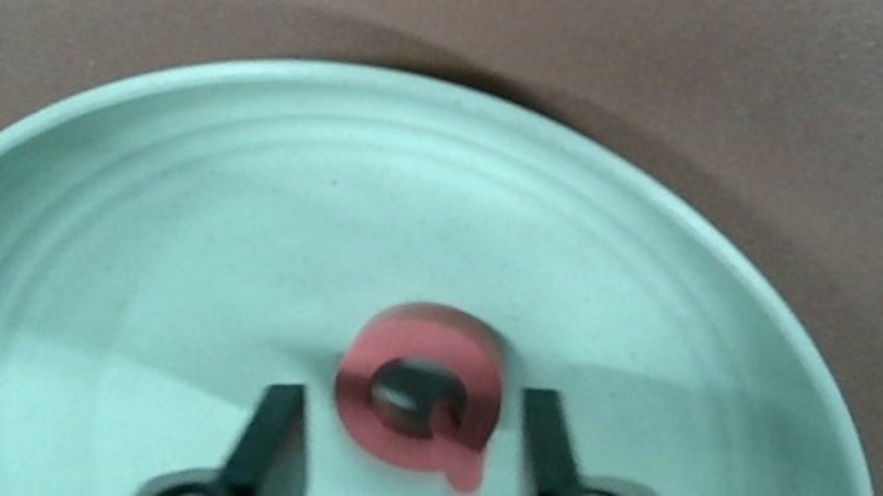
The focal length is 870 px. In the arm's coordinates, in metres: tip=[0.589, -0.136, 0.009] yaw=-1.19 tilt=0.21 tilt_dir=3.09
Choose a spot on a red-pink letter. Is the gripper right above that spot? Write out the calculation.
Red-pink letter: at (421, 390)
Where the gripper would land: (412, 454)
Offset right in the picture: about 0.002 m
Offset up in the picture: about 0.012 m
Picture right, in the arm's axes = (cos(yaw), sin(yaw)) = (cos(-1.19), sin(-1.19)) = (0.372, -0.928)
Picture up, in the arm's axes = (-sin(yaw), cos(yaw)) = (0.928, 0.372)
Move = offset right * picture right + offset up * picture up = 0.002 * (0.372, -0.928) + 0.012 * (0.928, 0.372) = (0.012, 0.003) m
Target = tip + move = (0.589, -0.136) + (0.012, 0.003) = (0.601, -0.133) m
Distance to move = sqrt(0.012^2 + 0.003^2) = 0.012 m
Lined up (within 0.02 m)? 0.012 < 0.02, so yes
